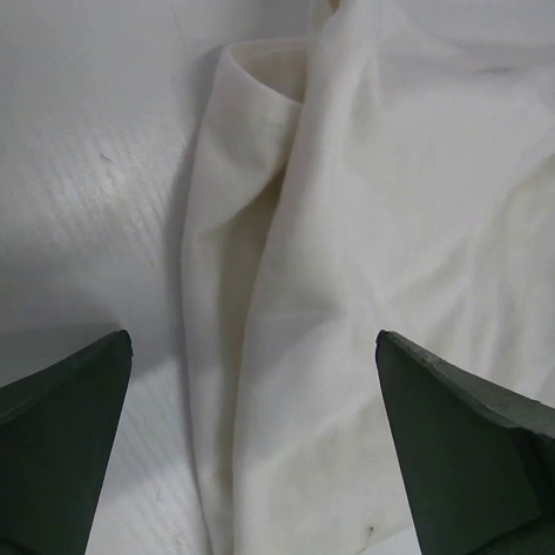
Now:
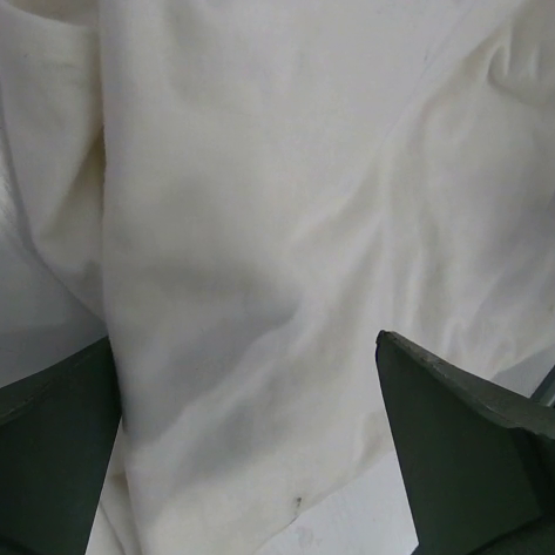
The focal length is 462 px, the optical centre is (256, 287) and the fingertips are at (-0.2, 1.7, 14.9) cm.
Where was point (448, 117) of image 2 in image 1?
[530, 204]
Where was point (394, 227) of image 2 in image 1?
[476, 291]
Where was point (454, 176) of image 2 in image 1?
[532, 254]
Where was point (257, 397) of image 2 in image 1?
[350, 422]
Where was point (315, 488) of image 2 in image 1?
[386, 521]
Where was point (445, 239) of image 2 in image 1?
[520, 309]
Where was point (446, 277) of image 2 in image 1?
[518, 343]
